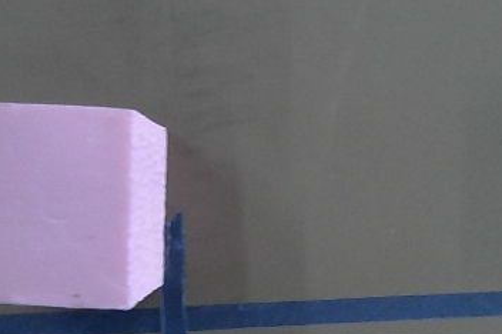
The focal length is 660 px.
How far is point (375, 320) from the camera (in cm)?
25.2
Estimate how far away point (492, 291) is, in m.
0.256
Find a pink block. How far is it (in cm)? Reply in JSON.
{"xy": [39, 203], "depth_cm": 18.4}
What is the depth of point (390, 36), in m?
0.252
